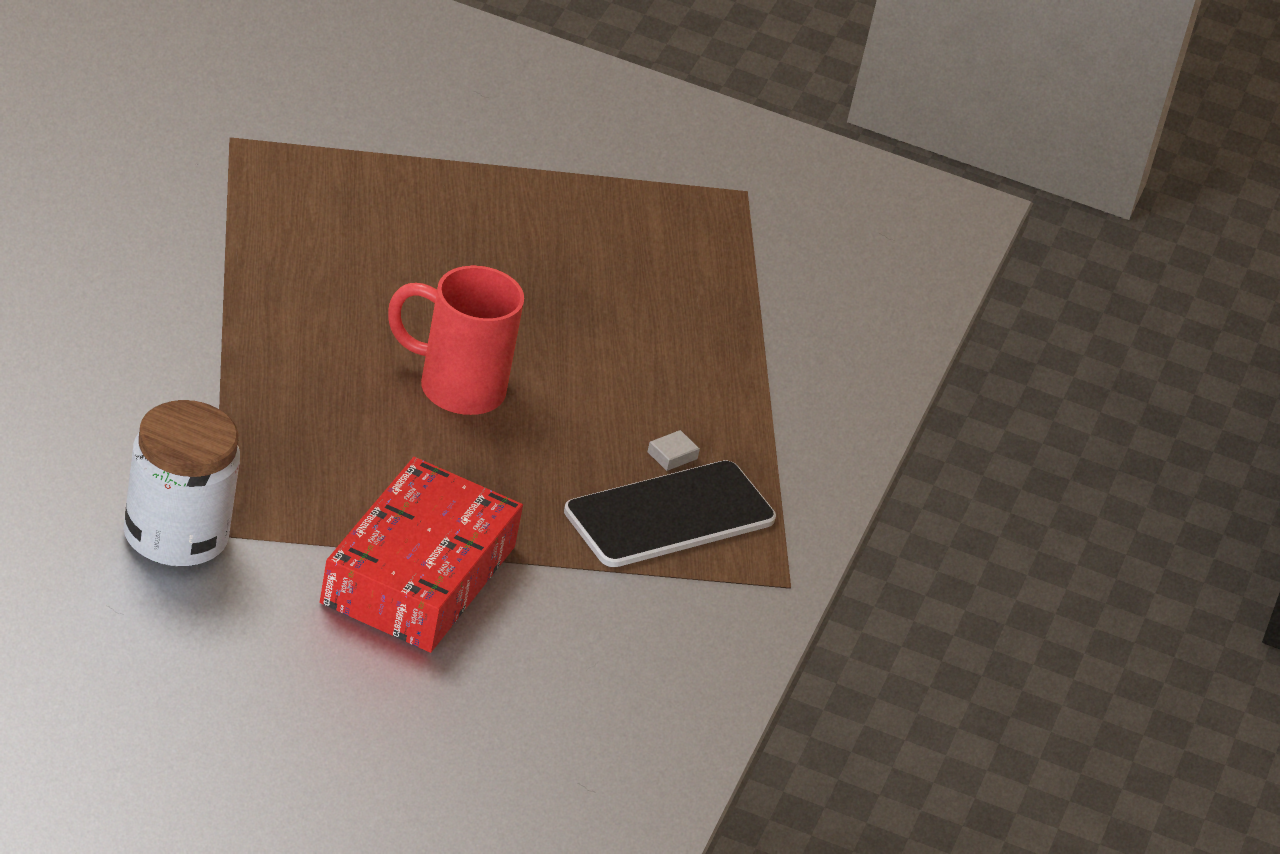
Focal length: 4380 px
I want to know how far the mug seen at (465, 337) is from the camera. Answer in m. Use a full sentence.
From the viewpoint of this photo, the mug seen at (465, 337) is 3.34 metres away.
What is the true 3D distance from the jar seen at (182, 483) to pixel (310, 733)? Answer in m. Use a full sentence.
Going straight from the jar seen at (182, 483) to pixel (310, 733) covers 0.21 metres.
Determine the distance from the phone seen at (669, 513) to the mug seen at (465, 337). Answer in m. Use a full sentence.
The straight-line distance between the phone seen at (669, 513) and the mug seen at (465, 337) is 0.21 metres.
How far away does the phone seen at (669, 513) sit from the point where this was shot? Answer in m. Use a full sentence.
The z-distance from the camera to the phone seen at (669, 513) is 3.33 metres.
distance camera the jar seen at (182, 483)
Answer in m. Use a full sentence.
Seen from the camera, the jar seen at (182, 483) lies at a depth of 3.14 metres.
